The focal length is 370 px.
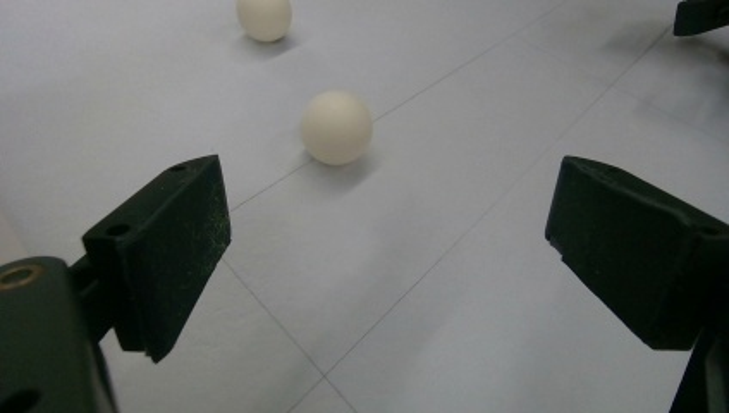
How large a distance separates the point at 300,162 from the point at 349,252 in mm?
65

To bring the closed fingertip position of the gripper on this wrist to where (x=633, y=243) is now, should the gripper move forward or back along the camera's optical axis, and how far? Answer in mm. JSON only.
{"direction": "back", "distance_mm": 35}

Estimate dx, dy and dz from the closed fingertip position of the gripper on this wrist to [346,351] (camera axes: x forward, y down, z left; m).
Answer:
(0.046, 0.065, 0.012)

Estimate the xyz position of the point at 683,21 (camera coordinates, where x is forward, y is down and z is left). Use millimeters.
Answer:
(256, -128, -220)

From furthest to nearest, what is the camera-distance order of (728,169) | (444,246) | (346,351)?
(728,169), (444,246), (346,351)

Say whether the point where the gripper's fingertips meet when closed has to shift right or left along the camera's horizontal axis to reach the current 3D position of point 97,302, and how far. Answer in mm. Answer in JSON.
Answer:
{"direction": "left", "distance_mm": 50}

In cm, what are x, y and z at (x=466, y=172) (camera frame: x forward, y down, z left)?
(22.3, -2.0, -6.1)

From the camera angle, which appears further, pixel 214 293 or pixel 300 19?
pixel 300 19

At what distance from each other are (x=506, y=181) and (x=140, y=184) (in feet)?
0.668

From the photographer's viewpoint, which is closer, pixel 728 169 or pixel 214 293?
pixel 214 293

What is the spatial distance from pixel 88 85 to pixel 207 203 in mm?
223

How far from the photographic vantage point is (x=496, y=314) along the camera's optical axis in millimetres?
171

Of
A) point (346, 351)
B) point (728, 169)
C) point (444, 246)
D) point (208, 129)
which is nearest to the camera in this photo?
point (346, 351)

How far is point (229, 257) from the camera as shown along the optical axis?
0.174 meters

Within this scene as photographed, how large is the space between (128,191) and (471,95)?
22.7 cm

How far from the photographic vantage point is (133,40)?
0.902ft

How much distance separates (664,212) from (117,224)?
0.321ft

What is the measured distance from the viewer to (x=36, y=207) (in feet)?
0.589

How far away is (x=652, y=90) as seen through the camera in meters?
0.299

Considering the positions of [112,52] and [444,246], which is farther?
[112,52]

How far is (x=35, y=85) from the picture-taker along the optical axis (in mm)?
235

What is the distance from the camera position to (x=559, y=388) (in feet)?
0.506

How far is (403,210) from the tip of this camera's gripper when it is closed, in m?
0.095

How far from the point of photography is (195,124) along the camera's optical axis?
225 millimetres

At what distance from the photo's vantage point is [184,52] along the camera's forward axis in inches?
10.62

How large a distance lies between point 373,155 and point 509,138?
9.5 centimetres

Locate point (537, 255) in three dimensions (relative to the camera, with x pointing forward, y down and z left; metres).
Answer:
(0.193, 0.025, -0.090)
